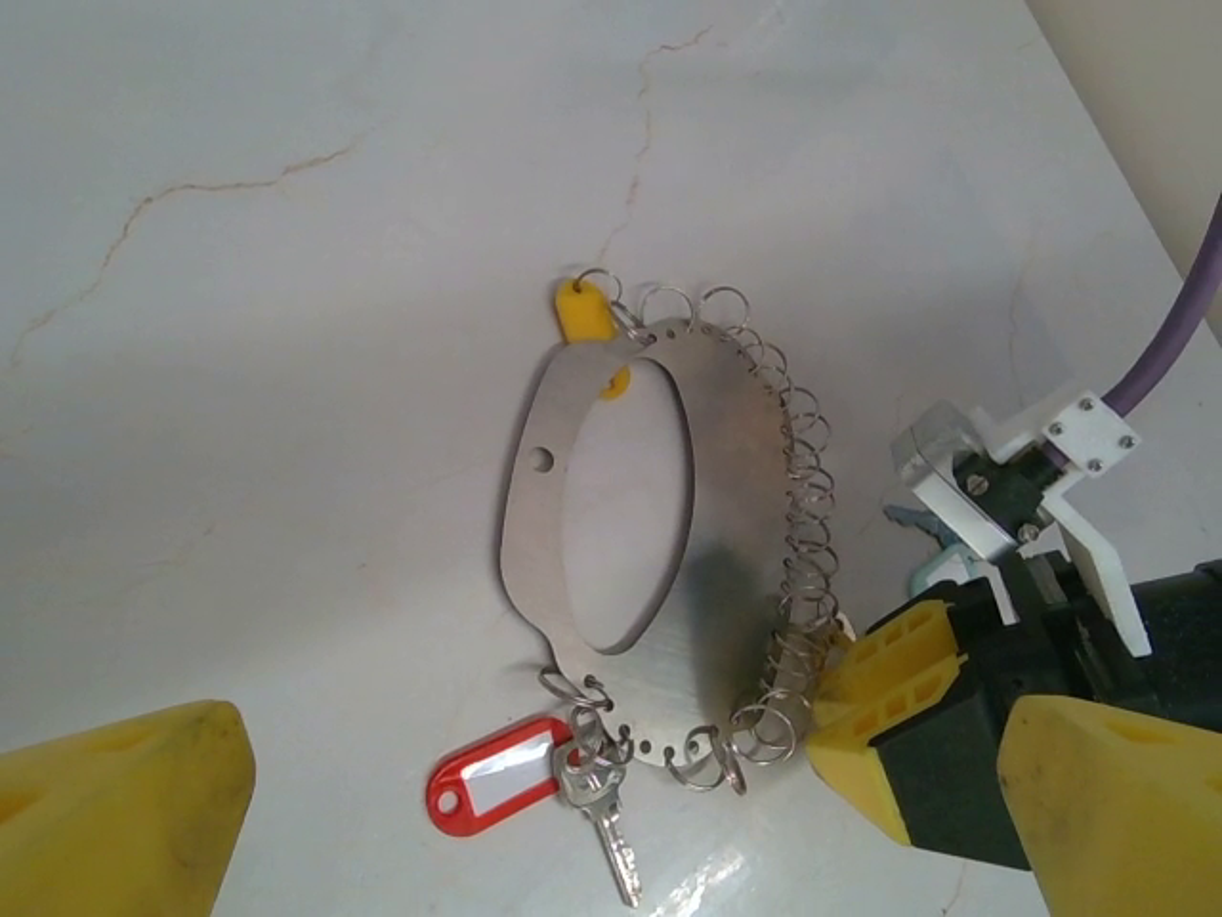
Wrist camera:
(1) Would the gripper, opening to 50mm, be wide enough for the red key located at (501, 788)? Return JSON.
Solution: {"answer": true}
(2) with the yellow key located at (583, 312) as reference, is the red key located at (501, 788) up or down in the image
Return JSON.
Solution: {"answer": "down"}
